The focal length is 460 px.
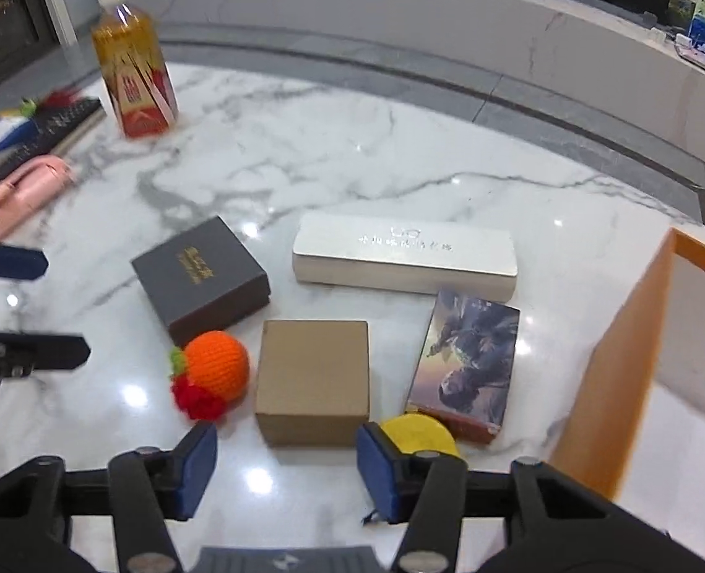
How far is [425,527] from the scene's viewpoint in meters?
0.066

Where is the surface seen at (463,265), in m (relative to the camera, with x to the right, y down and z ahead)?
(0.073, -0.015, 0.300)

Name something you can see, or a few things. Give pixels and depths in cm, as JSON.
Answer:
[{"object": "open orange-walled container", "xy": [613, 356], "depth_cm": 22.6}, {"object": "white marbled tabletop", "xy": [359, 152], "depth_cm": 43.1}, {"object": "plain brown cardboard box", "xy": [314, 381], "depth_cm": 22.9}, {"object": "picture-printed flat box", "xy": [467, 362], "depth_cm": 26.0}, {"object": "long white rectangular box", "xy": [405, 263], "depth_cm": 30.1}]

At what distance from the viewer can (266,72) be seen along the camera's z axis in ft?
4.758

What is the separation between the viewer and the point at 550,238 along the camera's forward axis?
14.20 inches

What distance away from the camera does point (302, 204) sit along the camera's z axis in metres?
0.382

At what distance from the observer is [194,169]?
1.376 ft

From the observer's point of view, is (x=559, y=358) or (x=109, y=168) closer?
(x=559, y=358)

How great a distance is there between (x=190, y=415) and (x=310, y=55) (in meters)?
1.589

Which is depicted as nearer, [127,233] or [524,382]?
[524,382]

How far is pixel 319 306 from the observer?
31.4cm

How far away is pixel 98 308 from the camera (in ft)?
1.027

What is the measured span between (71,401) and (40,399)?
1.10 inches

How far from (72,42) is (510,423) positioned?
2.810m

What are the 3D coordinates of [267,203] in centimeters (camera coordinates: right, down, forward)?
(-7.1, -7.0, 38.2)

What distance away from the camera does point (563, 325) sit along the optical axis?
30.6 centimetres

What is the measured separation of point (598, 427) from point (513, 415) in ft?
0.267

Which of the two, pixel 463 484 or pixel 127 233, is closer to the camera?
pixel 463 484
